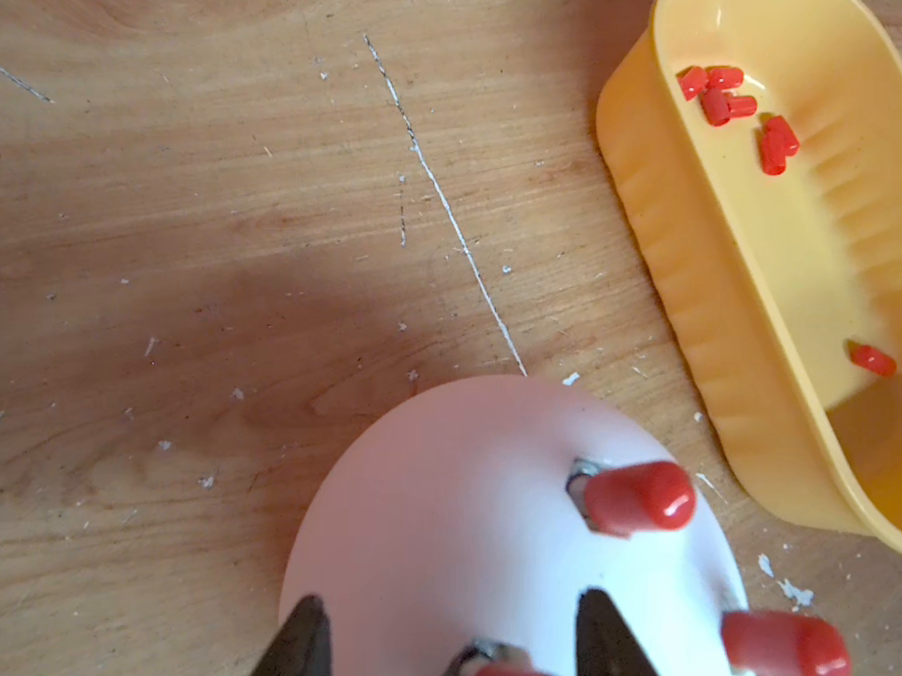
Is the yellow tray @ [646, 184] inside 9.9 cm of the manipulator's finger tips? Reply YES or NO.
NO.
